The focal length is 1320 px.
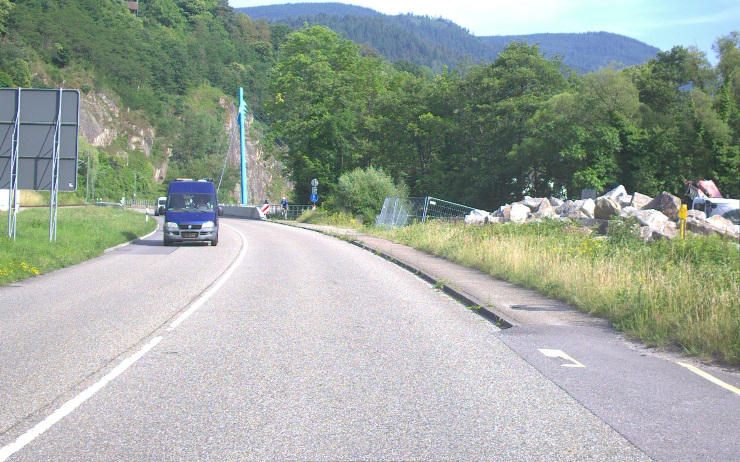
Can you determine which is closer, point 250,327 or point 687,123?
point 250,327

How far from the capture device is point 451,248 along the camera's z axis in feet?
120

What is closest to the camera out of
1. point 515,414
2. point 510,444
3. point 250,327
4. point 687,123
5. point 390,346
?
point 510,444

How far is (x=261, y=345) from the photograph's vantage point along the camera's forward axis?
1476 cm

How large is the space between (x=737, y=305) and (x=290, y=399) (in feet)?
18.6

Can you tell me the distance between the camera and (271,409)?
10.0 meters

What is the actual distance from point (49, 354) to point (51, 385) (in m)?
2.64

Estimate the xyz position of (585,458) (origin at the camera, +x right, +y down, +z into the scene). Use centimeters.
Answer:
(136, 144, 823)

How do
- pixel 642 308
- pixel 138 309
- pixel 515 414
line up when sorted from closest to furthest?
pixel 515 414 < pixel 642 308 < pixel 138 309

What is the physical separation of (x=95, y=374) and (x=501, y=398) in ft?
12.6

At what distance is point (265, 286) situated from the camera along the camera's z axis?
25108 mm

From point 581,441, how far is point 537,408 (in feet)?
4.78

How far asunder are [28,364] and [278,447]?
5.38 meters

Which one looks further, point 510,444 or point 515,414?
point 515,414

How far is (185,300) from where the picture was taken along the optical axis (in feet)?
70.5

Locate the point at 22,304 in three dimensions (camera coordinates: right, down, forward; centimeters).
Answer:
(-533, 121, 2042)

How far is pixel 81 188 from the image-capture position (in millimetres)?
39396

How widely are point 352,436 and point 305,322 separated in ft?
28.3

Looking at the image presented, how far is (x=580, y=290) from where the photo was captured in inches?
790

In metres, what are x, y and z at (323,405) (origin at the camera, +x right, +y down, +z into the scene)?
(-0.34, 1.38, 10.29)

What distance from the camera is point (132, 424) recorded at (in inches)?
371

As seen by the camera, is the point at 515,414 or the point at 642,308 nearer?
the point at 515,414

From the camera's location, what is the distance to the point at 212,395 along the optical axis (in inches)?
429
